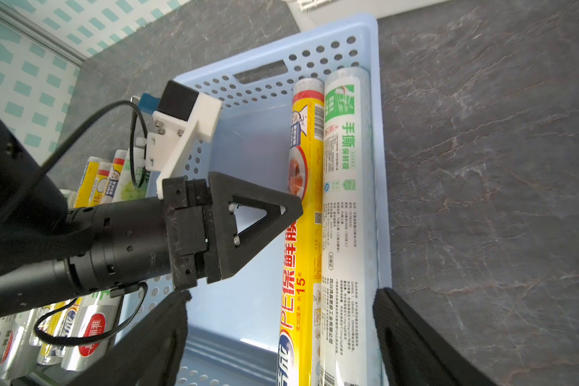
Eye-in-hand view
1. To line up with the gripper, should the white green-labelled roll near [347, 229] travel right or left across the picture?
Left.
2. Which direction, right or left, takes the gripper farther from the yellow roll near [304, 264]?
Left.
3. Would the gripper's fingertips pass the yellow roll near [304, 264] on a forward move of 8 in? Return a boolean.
True
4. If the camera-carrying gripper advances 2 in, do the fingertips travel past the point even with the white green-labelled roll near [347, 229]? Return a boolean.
False
